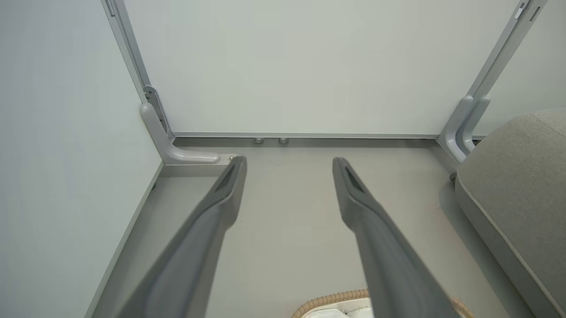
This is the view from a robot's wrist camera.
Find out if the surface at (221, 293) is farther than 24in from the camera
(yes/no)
no
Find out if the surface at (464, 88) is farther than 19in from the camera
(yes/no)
yes
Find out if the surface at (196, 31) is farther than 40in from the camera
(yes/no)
no
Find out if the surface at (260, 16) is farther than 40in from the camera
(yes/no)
no
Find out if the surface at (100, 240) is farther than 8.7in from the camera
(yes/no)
yes
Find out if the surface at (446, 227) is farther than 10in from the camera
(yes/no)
yes
